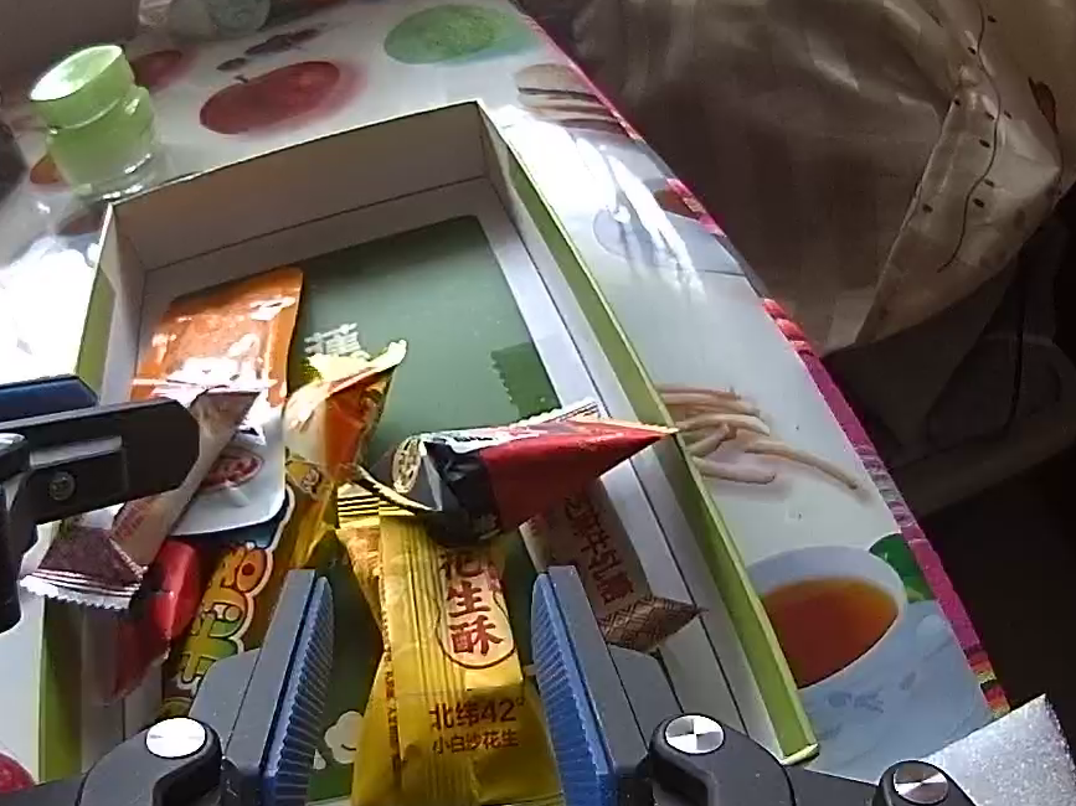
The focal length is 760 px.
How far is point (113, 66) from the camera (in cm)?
32.7
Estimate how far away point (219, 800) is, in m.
0.07
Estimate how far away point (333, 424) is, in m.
0.19
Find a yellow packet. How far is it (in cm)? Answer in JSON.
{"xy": [451, 738], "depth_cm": 11.6}
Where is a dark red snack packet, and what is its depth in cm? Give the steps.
Position in the image: (478, 480)
Edge pixels: (516, 423), (530, 519)
Size in pixels = sqrt((530 - 516)**2 + (519 - 423)**2) = 97 px
True size ~ 1.9 cm
Distance from the camera = focal length * true size / size in pixels = 760 * 1.9 / 97 = 14.9 cm
